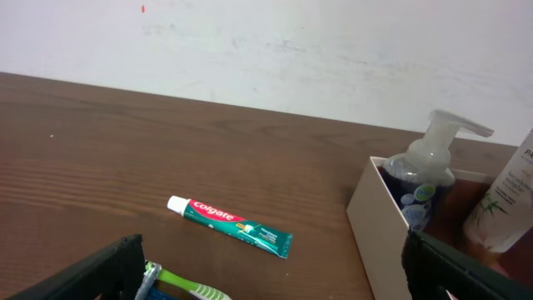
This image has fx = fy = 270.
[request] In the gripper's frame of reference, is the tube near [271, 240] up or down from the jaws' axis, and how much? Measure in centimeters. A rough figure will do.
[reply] Shift 15 centimeters down.
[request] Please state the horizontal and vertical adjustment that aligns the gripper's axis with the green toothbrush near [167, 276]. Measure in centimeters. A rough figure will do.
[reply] It's 9 centimeters left and 14 centimeters down.
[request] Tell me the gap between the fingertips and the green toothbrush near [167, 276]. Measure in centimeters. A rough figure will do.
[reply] It measures 19 centimeters.
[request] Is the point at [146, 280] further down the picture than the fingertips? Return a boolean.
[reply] True.
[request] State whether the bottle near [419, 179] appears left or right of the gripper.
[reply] Looks like right.
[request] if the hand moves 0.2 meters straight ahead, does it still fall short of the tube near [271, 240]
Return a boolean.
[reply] False
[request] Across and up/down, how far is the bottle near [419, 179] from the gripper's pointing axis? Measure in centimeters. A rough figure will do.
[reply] Move 16 centimeters right and 8 centimeters down.
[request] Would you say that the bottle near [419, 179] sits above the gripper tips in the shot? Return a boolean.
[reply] True.
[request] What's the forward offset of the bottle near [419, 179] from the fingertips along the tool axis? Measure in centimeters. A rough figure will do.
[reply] 17 centimeters ahead.
